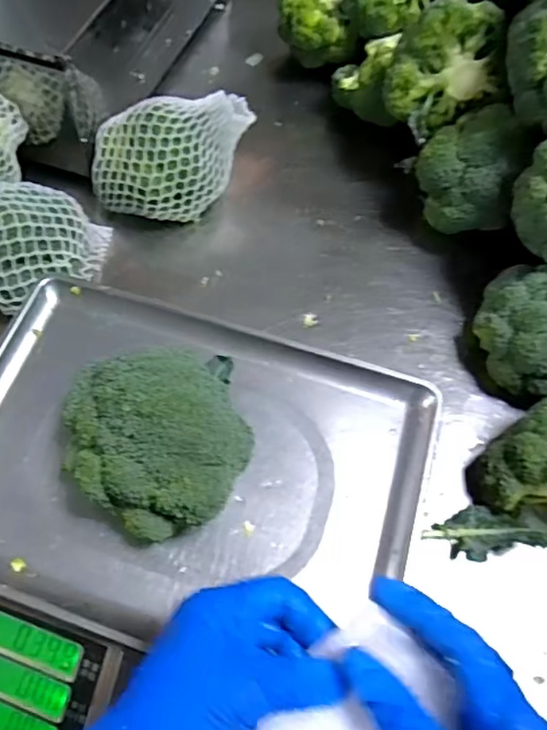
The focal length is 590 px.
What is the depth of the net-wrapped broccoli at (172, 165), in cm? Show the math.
Edge pixels: (98, 129), (247, 129)
Physical span ≈ 16.4 cm
Span in the image = 247 - 98 = 149 px
Distance = focal length · physical span / span in the image = 590 · 16.4 / 149 = 64.9 cm
